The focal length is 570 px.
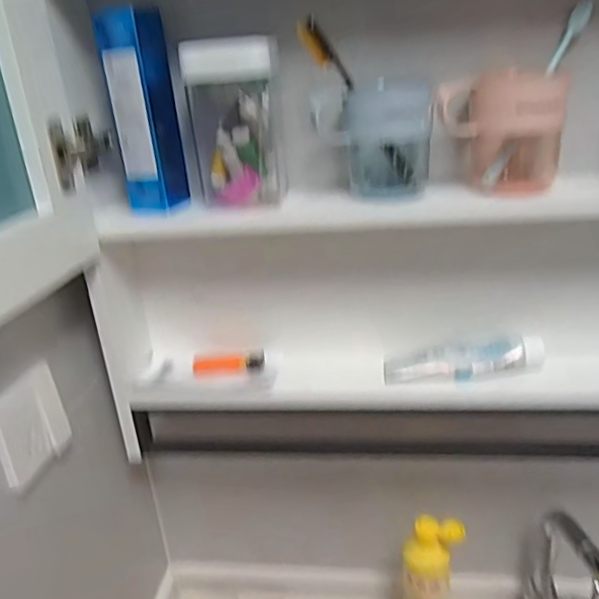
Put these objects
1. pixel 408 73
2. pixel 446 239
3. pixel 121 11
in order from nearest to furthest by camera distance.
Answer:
1. pixel 121 11
2. pixel 408 73
3. pixel 446 239

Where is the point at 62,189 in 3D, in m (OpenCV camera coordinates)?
(-0.209, -0.096, 0.504)

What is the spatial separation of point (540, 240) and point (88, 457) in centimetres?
53.1

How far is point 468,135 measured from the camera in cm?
52.9

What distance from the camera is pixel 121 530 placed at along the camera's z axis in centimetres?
69.2

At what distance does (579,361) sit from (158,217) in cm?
47.7

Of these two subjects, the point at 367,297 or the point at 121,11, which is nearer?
the point at 121,11

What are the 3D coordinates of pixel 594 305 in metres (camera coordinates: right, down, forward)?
(0.316, 0.006, 0.614)

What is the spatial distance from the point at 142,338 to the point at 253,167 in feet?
0.87

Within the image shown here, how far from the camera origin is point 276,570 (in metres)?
0.87

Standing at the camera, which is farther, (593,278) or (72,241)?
(593,278)

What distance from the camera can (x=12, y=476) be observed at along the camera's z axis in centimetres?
49.9

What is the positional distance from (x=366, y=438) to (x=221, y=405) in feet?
0.57

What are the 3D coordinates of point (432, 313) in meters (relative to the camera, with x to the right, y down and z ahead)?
(0.151, 0.016, 0.652)

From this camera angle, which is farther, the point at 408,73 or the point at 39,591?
the point at 408,73

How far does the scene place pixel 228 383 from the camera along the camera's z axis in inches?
25.30

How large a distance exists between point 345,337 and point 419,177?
0.21m

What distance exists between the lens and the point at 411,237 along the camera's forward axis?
64.1cm

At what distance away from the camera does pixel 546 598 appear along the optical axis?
28.30 inches

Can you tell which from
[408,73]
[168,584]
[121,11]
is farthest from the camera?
[168,584]

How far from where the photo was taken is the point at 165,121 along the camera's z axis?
1.846 feet

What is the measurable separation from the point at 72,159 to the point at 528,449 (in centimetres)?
54.1

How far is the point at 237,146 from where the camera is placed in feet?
1.79
